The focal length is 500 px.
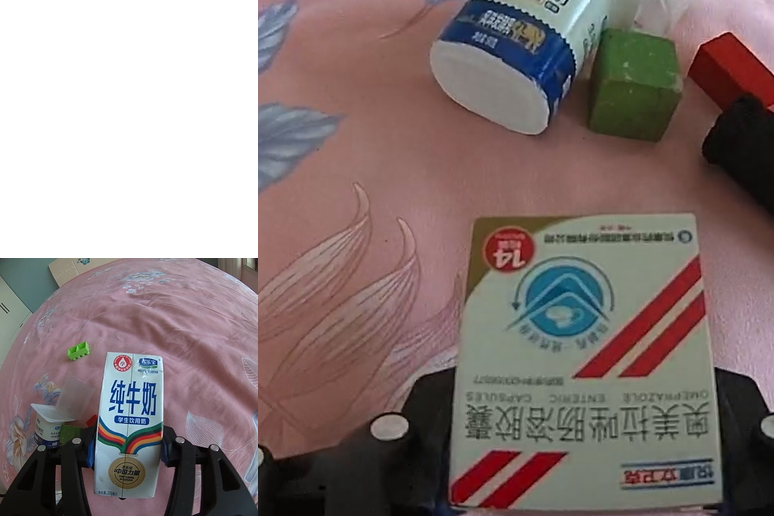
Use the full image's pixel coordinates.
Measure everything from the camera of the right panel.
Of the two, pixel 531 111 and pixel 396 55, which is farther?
pixel 396 55

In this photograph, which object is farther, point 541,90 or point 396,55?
point 396,55

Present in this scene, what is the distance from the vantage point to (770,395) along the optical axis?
0.14 metres

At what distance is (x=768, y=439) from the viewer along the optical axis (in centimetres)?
7.2

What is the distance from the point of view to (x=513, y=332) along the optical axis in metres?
0.09

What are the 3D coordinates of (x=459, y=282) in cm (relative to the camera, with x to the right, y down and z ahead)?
(-1.7, 0.8, 15.3)

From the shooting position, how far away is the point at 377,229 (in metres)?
0.16

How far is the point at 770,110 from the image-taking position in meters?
0.17

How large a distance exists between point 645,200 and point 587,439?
0.363 ft

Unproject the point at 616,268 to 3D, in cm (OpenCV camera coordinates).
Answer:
(1.8, 0.2, 8.7)

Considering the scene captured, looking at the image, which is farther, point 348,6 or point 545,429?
point 348,6

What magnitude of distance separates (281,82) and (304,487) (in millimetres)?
163

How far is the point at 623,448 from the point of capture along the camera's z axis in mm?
73

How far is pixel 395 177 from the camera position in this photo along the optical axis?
6.54 inches

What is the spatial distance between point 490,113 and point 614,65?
47mm

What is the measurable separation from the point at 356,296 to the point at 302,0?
15.6 cm

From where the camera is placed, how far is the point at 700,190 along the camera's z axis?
17.0 cm
